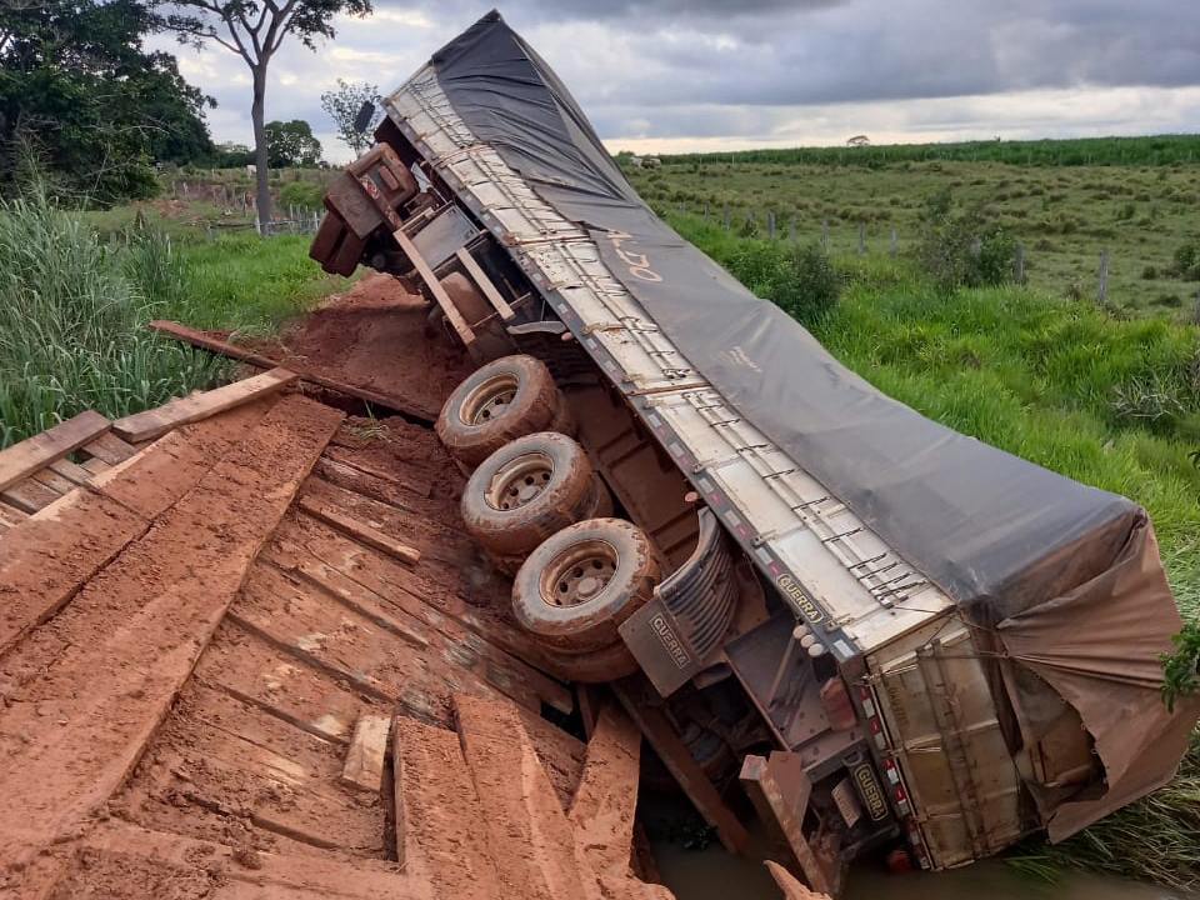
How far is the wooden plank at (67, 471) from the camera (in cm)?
514.1
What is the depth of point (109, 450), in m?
5.477
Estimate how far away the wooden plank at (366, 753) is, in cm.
406.6
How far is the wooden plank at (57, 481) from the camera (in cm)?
501.6
